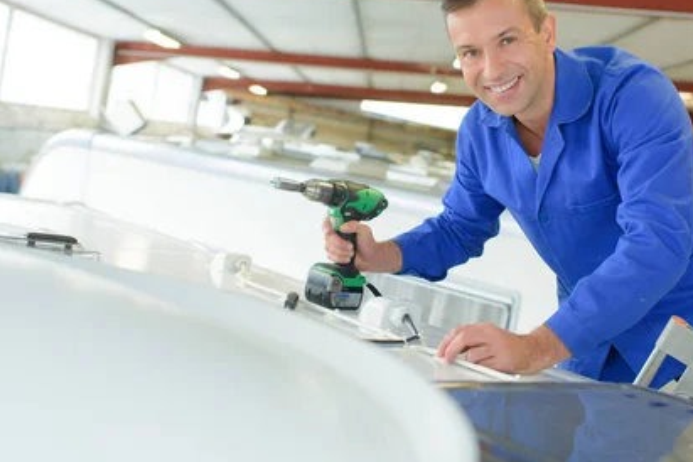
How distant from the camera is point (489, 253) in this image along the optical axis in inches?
96.9

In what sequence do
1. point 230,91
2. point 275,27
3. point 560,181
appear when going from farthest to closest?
point 230,91 → point 275,27 → point 560,181

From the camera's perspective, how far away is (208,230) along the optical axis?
3.54 metres

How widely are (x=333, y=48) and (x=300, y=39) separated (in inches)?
26.0

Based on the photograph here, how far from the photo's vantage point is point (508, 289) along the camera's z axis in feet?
7.97

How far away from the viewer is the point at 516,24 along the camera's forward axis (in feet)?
4.52

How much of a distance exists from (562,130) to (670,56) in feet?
26.7

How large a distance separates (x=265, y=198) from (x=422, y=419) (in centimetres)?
286

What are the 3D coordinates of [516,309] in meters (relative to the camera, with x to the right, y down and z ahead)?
(0.55, 0.25, 2.39)

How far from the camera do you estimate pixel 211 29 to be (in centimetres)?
1010

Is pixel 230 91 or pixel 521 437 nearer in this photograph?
pixel 521 437

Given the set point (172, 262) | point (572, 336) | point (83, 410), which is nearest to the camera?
point (83, 410)

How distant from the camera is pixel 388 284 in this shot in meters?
2.69

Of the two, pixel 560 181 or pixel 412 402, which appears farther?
pixel 560 181

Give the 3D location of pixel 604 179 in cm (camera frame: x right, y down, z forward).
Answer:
(47, -9, 134)

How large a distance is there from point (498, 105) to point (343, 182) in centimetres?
35

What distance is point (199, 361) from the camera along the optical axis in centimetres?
53

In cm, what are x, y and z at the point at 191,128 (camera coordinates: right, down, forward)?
(-313, -206, 1520)

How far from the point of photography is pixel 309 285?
1457 millimetres

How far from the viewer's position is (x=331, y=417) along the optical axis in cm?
46

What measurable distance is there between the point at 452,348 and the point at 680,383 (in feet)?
1.42

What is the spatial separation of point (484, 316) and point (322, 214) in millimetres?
844

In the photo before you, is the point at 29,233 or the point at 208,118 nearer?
the point at 29,233
